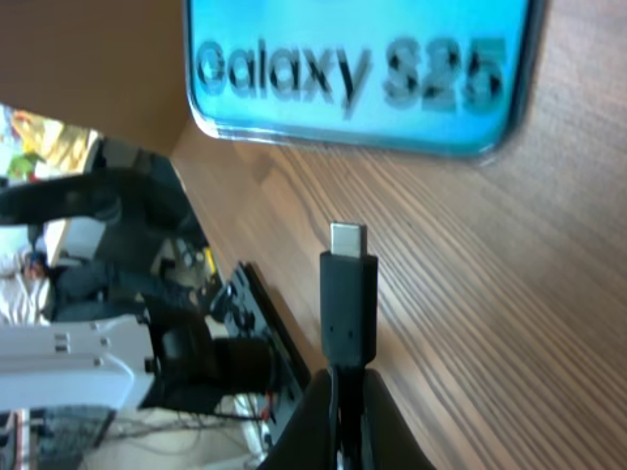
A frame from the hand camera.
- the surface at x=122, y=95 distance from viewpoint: 76.6 cm
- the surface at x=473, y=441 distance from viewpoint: 31.2 cm
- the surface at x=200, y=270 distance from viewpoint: 234.5 cm
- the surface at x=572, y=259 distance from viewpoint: 27.6 cm
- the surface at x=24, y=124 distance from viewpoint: 207.9 cm
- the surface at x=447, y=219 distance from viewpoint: 35.8 cm
